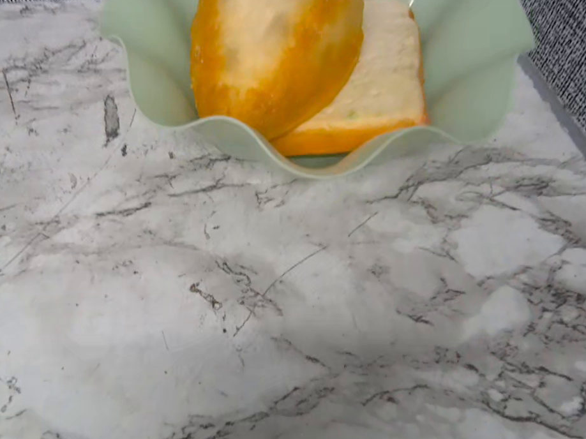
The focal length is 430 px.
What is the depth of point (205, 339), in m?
0.198
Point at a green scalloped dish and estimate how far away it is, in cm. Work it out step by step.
Location: (463, 0)
Edge pixels: (101, 11), (514, 72)
Span in pixels = sqrt((514 - 101)**2 + (72 - 11)**2) = 417 px
True span ~ 21.6 cm
Depth = focal length * true span / span in pixels = 430 * 21.6 / 417 = 22.3 cm
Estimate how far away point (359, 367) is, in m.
0.190
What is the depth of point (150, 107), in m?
0.202
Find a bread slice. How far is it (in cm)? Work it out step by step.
Location: (279, 5)
Edge pixels: (191, 30), (362, 34)
Span in pixels = sqrt((362 - 191)**2 + (34 - 30)**2) = 171 px
True span ~ 8.7 cm
Depth = focal length * true span / span in pixels = 430 * 8.7 / 171 = 21.9 cm
